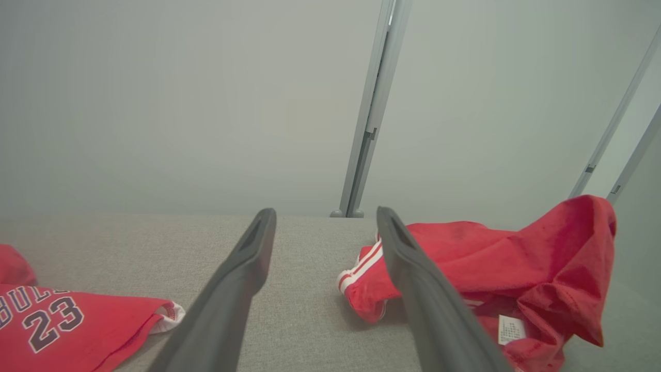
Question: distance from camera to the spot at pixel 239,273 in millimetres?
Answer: 73 millimeters

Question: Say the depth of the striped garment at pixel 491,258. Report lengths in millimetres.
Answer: 250 millimeters

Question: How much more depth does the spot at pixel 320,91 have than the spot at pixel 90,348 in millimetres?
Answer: 440 millimeters

